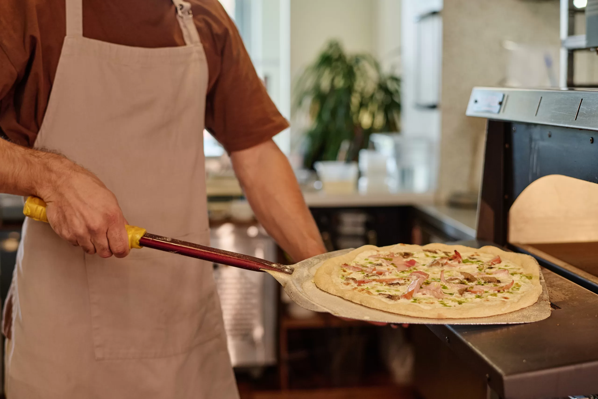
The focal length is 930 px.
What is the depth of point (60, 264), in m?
1.382
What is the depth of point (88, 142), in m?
1.369
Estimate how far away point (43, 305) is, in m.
1.366
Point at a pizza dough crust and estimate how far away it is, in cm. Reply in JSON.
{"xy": [435, 311], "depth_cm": 113.5}
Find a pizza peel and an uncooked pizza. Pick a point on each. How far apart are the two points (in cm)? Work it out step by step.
Pizza peel: pixel (302, 279), depth ~ 127.8 cm
Uncooked pizza: pixel (434, 280), depth ~ 130.0 cm
Difference in the image plane ~ 18.4 cm
Depth difference = 130.0 - 127.8 = 2.2 cm
Straight-line distance = sqrt(difference in the image plane**2 + depth difference**2) = sqrt(18.4**2 + 2.2**2) = 18.5 cm
